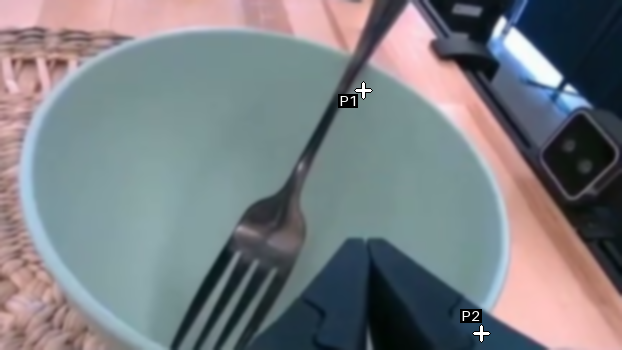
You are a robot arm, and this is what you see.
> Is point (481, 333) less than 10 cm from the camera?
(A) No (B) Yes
B
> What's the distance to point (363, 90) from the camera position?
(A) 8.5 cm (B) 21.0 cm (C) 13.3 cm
B
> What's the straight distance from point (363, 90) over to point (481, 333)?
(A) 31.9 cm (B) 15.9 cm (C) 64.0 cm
B
